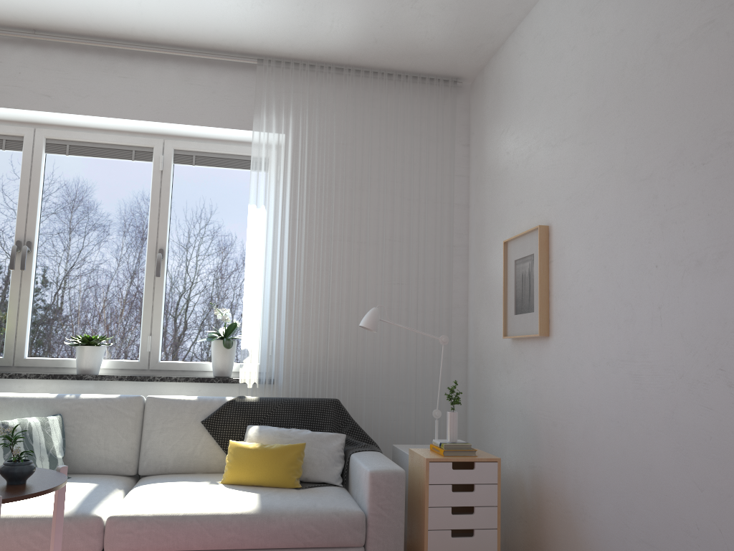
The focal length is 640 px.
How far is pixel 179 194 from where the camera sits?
13.3ft

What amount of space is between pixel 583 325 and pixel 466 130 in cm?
196

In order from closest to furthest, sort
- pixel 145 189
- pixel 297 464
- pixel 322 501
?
pixel 322 501 < pixel 297 464 < pixel 145 189

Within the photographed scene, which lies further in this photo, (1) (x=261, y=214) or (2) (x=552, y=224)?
(1) (x=261, y=214)

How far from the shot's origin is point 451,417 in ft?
9.68

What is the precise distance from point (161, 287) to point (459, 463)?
2095 millimetres

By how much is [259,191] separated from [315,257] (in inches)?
20.3

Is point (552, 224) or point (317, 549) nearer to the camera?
point (317, 549)

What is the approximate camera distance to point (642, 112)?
91.4 inches

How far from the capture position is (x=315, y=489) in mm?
2937

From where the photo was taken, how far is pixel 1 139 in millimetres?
3876

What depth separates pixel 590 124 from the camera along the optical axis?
2684 millimetres

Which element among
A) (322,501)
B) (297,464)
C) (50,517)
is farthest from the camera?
(297,464)

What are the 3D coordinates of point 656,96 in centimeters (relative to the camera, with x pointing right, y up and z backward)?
(102, 67, -224)

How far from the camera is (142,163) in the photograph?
159 inches

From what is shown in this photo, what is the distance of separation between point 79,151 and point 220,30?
1.18 meters

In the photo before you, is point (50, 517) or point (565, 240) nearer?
point (50, 517)

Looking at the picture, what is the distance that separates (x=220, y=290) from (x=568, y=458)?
2.33 meters

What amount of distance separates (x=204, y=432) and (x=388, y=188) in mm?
1815

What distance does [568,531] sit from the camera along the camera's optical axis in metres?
2.70

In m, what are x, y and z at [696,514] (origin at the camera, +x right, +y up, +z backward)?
(1.01, -0.70, -1.95)

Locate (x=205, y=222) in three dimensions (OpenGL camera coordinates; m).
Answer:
(-1.03, 0.41, -4.07)

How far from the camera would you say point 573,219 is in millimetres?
2781
